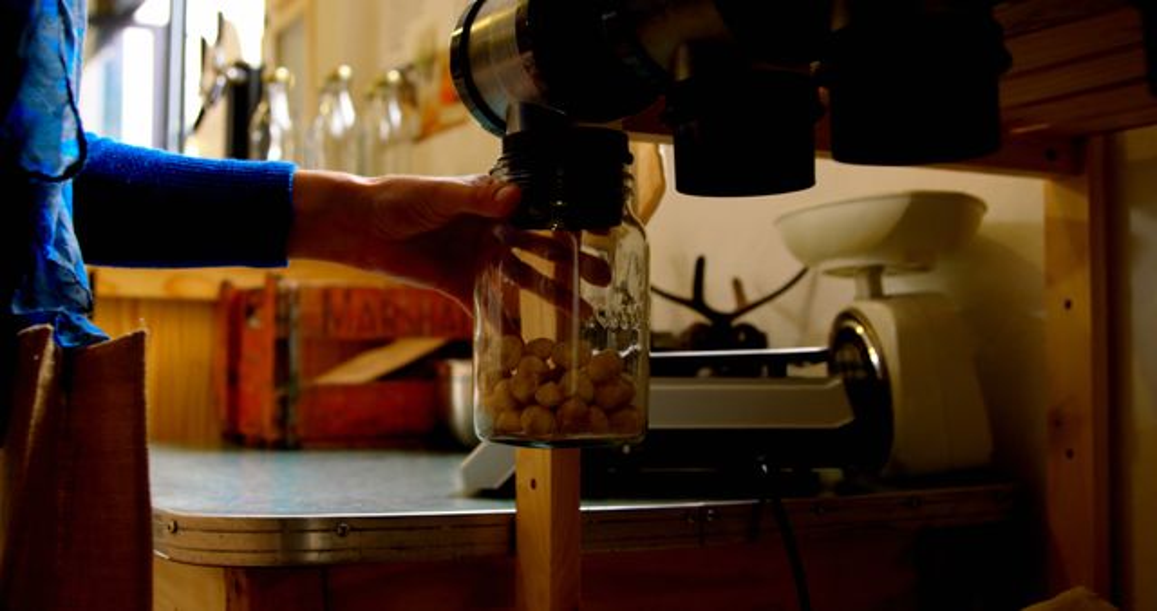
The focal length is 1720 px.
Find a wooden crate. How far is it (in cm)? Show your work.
Pixel: (313, 347)
Edges: (216, 371), (469, 338)
Apparent span = sqrt((469 - 216)^2 + (371 - 338)^2) = 255 px
Actual span ≈ 27.0 cm
Depth = focal length * actual span / apparent span = 1720 * 27.0 / 255 = 182.1 cm
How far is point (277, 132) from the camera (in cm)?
230.8
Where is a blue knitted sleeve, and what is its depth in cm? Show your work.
Pixel: (179, 208)
Edges: (75, 201), (291, 217)
Apparent span = sqrt((291 - 75)^2 + (217 - 201)^2) = 217 px
Actual span ≈ 13.9 cm
Depth = focal length * actual span / apparent span = 1720 * 13.9 / 217 = 110.2 cm
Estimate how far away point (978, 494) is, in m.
1.275
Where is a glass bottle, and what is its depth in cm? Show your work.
Pixel: (564, 297)
Edges: (557, 445), (572, 127)
Apparent span = sqrt((572 - 557)^2 + (445 - 127)^2) = 318 px
Actual span ≈ 18.1 cm
Depth = focal length * actual span / apparent span = 1720 * 18.1 / 318 = 97.9 cm
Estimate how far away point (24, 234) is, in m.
0.866
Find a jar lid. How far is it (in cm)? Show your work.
Pixel: (568, 176)
Edges: (494, 169), (631, 183)
Apparent span = sqrt((631 - 494)^2 + (183 - 169)^2) = 138 px
Actual span ≈ 7.4 cm
Depth = focal length * actual span / apparent span = 1720 * 7.4 / 138 = 92.2 cm
